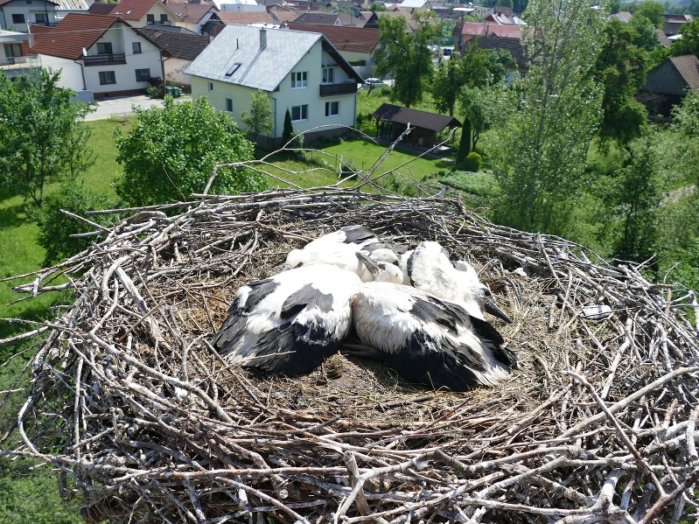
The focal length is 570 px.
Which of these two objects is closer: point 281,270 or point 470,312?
point 470,312

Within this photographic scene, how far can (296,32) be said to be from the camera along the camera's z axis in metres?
27.2

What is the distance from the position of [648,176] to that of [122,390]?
570 inches

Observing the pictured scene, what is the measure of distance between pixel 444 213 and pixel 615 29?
77.7 feet

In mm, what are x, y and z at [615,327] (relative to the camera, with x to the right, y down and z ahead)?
(2300, 567, 4919)

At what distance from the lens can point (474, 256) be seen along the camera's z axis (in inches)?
253

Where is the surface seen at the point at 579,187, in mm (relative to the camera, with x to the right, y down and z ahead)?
(6076, -1965, 15014)

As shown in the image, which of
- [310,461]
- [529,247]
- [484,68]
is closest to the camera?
[310,461]

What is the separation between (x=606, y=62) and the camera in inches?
1017

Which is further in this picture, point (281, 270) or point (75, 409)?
point (281, 270)

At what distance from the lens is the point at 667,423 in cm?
342

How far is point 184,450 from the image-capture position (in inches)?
135

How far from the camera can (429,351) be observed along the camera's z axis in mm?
4259

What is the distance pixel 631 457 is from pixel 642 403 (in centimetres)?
68

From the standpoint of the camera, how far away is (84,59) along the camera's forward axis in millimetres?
31529

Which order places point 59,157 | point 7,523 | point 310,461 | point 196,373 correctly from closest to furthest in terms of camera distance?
1. point 310,461
2. point 196,373
3. point 7,523
4. point 59,157

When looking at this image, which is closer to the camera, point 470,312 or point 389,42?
point 470,312

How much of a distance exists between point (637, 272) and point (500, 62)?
39.8 m

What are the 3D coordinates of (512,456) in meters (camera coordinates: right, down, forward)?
(0.90, 1.07, 3.14)

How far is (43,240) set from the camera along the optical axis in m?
12.9

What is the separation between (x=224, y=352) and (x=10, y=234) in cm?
1508

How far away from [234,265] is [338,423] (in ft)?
8.85

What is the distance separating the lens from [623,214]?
15.1 meters
